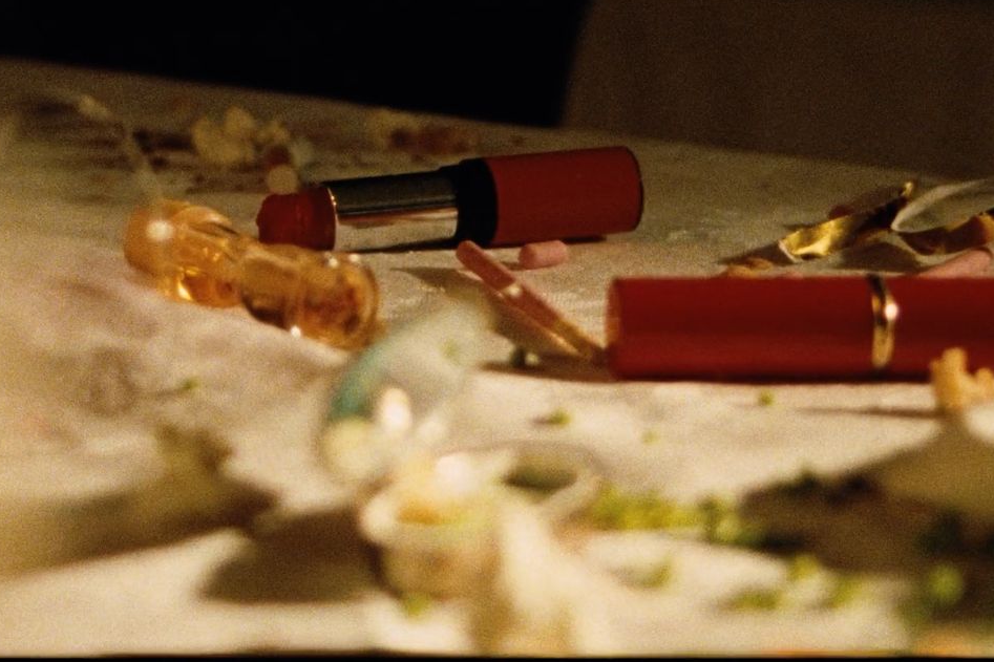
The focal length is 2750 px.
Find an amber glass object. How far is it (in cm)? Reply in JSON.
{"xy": [253, 274], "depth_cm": 54.5}
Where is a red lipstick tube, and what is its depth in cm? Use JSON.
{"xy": [810, 326], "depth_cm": 51.6}
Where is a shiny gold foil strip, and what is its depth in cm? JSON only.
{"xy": [923, 240], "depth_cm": 60.8}
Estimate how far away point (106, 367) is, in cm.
51.4
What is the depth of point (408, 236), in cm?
60.4
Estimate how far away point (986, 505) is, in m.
0.460
